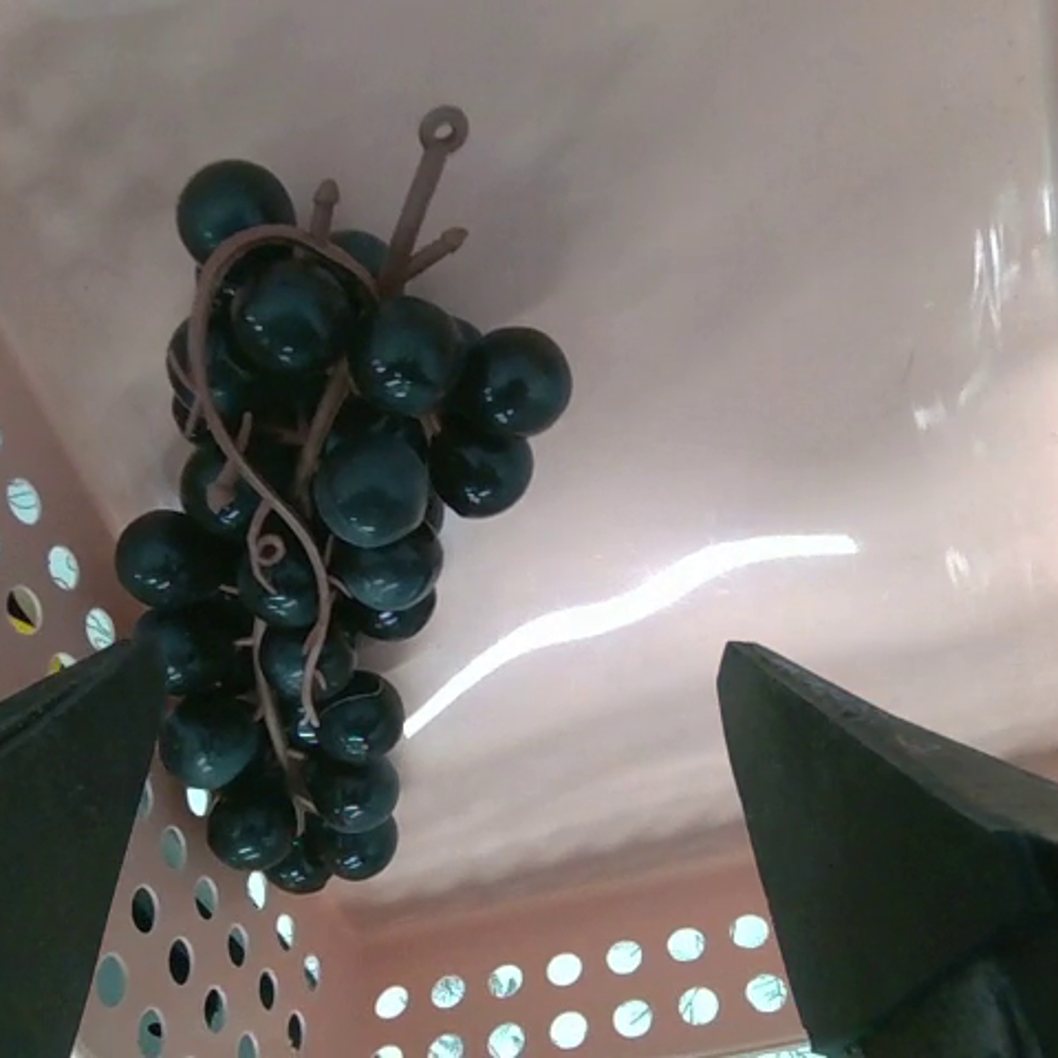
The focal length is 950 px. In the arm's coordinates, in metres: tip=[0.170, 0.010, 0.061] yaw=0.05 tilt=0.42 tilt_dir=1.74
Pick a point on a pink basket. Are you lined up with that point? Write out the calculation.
Pink basket: pixel (937, 252)
Where the gripper would land: (447, 582)
Gap right in the image ≈ 0.086 m
Gap up in the image ≈ 0.055 m
Image right, in the arm's axes = (cos(yaw), sin(yaw)) = (cos(0.05), sin(0.05)) = (0.999, 0.050)
Image up, in the arm's axes = (-sin(yaw), cos(yaw)) = (-0.050, 0.999)
Move = gap right × image right + gap up × image up = 0.086 × (0.999, 0.050) + 0.055 × (-0.050, 0.999) = (0.083, 0.059) m
Goal = tip + move = (0.170, 0.010) + (0.083, 0.059) = (0.253, 0.069) m
Length of the move = √(0.083² + 0.059²) = 0.102 m
Lined up (within 0.02 m)? 0.102 ≥ 0.02, so no
